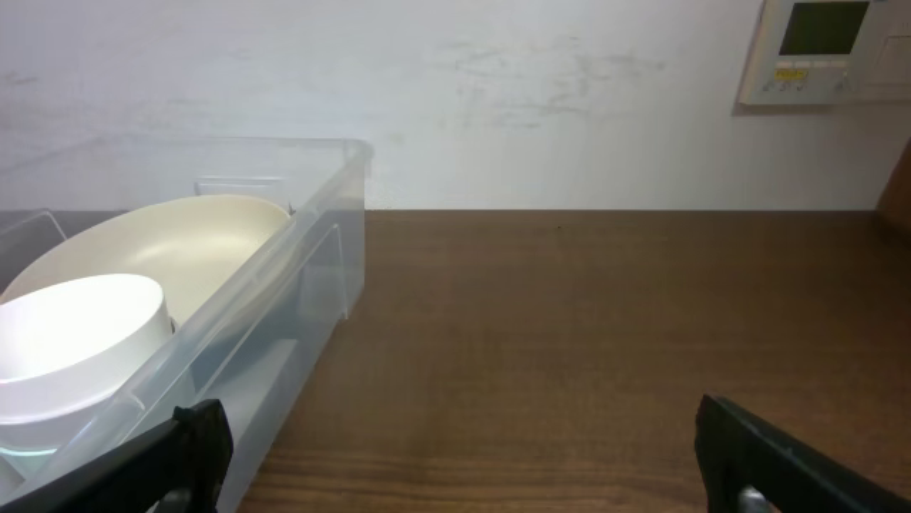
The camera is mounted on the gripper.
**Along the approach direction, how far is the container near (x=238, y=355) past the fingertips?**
4.5 inches.

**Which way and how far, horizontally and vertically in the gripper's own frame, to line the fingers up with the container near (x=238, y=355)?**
4.2 inches left, then 2.8 inches down.

